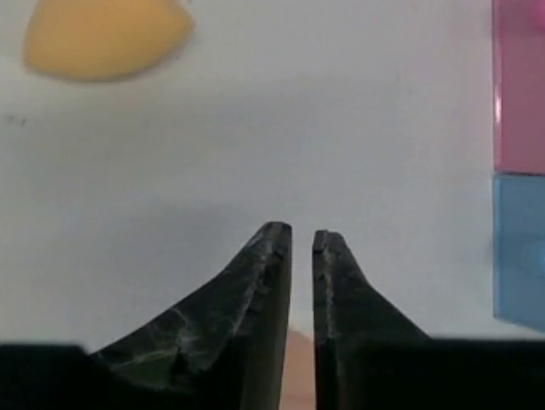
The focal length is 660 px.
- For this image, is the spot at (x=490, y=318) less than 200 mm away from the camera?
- no
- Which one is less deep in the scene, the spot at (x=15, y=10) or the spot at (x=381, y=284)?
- The spot at (x=15, y=10) is closer to the camera.
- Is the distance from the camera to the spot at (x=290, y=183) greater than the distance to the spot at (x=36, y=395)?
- yes
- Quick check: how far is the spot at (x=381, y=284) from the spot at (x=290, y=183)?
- roughly 66 mm
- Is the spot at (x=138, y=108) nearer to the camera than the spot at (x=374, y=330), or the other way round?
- The spot at (x=374, y=330).
